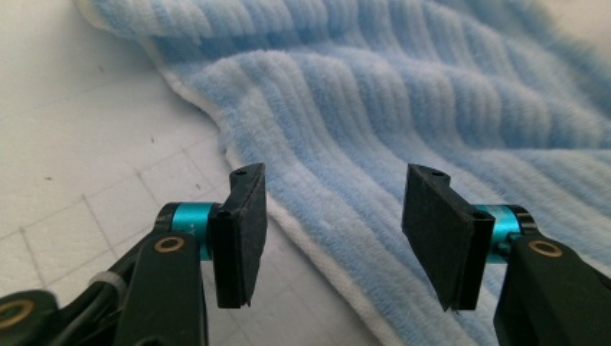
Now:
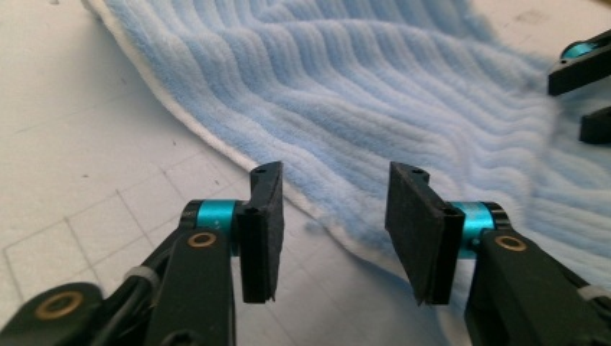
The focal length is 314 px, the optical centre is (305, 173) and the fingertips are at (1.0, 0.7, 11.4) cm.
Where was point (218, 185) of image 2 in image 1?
[199, 189]
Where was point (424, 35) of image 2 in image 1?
[450, 13]
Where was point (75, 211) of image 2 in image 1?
[33, 220]
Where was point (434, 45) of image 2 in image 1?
[460, 24]
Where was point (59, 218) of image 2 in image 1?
[14, 228]
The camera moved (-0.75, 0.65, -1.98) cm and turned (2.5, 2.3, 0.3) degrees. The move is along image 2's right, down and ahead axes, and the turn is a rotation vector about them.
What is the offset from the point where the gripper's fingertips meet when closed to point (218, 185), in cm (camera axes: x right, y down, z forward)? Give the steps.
Same point in image 1: (199, 189)
Lens distortion: small
With the camera's turn undone = (199, 189) rotated by (-2.5, -2.3, -0.3) degrees = (185, 204)
Disparity in x = 185 - 218 = -33 px
Pixels from centre = 185 - 305 = -120 px
Depth = (focal length * move right - pixels from centre * move ahead) / disparity = (314 * (-0.75) - (-120) * (-1.98)) / (-33) = (-235.5 - 237.6) / (-33) = -473.1 / (-33) = 14.3 cm
Right of the camera = (x - centre x) * depth / focal length = (218 - 305) * 14.3 / 314 = -4.0 cm
Down from the camera = (y - centre y) * depth / focal length = (185 - 173) * 14.3 / 314 = 0.5 cm
Offset = (right, down, depth) - fingertips = (-4.0, 0.5, 14.3) - (1.0, 0.7, 11.4) = (-5.0, -0.2, 2.9) cm
Between the fingers? no
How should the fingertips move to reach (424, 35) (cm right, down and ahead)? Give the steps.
Same point in image 1: (450, 13)
Lens distortion: small
With the camera's turn undone = (450, 13) rotated by (-2.5, -2.3, -0.3) degrees = (431, 32)
Disparity in x = 431 - 424 = 7 px, too small to triangulate
Depth by eye ~ 22.0 cm
Right of the camera = (x - centre x) * depth / focal length = (424 - 305) * 22.0 / 314 = 8.3 cm
Down from the camera = (y - centre y) * depth / focal length = (35 - 173) * 22.0 / 314 = -9.7 cm
Offset = (right, down, depth) - fingertips = (8.3, -9.7, 22.0) - (1.0, 0.7, 11.4) = (7.3, -10.4, 10.6) cm
Between the fingers? no
